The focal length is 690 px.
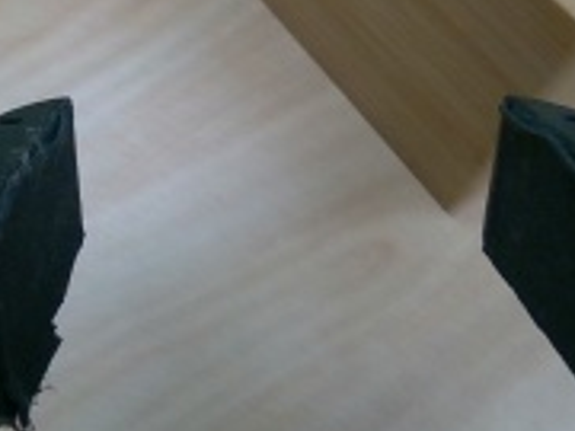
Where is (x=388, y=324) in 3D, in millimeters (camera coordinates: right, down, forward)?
(24, 26, 173)

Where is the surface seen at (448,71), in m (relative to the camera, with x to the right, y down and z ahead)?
(0.037, -0.033, 0.159)

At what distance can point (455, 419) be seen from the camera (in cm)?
16.5

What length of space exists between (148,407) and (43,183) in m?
0.092

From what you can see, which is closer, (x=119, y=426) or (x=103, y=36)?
(x=119, y=426)

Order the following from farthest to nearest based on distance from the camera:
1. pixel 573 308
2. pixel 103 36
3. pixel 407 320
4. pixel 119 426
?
pixel 103 36
pixel 407 320
pixel 119 426
pixel 573 308

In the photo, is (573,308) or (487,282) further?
(487,282)

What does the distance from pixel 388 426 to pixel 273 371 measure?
0.028 meters

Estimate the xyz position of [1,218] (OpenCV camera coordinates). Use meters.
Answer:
(-0.027, 0.000, 0.064)

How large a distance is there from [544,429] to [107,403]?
0.100m

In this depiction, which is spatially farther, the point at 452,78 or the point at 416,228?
the point at 416,228

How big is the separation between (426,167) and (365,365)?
5.5 centimetres

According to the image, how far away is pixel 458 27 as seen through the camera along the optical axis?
149mm

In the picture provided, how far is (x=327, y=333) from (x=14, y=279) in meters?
0.110

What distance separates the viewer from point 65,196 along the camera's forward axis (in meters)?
0.084

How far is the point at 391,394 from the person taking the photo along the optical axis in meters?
0.166

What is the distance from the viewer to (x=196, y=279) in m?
0.170

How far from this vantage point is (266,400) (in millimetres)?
160

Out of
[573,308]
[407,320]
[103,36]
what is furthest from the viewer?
[103,36]

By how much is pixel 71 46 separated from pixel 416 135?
0.101 metres

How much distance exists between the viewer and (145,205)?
0.578 ft

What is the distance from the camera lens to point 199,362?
0.161 m

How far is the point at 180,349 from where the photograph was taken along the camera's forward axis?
162 millimetres
